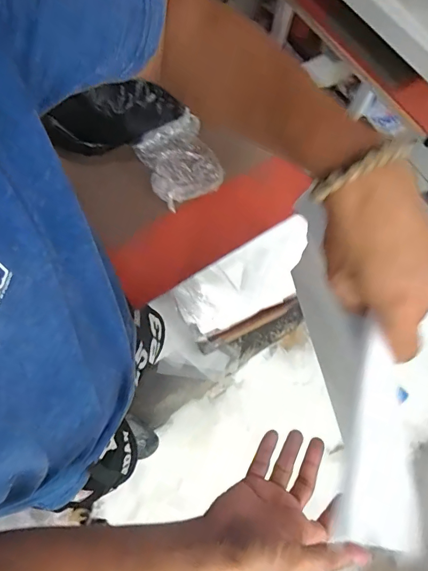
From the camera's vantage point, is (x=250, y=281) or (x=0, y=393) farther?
(x=250, y=281)

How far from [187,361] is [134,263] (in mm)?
776

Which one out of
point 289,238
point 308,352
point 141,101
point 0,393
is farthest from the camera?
point 308,352

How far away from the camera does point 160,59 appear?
0.340 meters

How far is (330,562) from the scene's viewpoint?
1.069ft

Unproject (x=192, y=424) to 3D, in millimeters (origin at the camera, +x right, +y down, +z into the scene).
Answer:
(-76, 489, 1396)

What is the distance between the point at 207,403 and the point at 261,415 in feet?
0.648

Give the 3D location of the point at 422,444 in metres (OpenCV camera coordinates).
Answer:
(0.720, 0.548, 1.376)

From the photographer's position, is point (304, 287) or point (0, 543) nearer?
point (0, 543)

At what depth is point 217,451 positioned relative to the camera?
1.353 m

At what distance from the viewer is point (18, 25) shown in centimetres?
25.7

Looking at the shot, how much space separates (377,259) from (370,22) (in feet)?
2.432

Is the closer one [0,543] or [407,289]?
[407,289]

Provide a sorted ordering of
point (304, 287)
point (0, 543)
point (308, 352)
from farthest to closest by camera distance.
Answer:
point (308, 352) → point (304, 287) → point (0, 543)

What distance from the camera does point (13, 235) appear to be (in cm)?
27.5

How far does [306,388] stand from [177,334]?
1.690 feet

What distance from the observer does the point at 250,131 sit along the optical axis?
0.318 meters

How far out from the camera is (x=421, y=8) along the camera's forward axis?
716mm

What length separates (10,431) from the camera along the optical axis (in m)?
0.302

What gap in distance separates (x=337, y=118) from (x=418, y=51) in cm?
62.0

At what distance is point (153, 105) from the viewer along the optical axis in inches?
26.16

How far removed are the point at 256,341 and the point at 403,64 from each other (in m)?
0.926

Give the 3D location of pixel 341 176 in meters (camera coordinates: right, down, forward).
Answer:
(0.077, -0.066, 0.240)
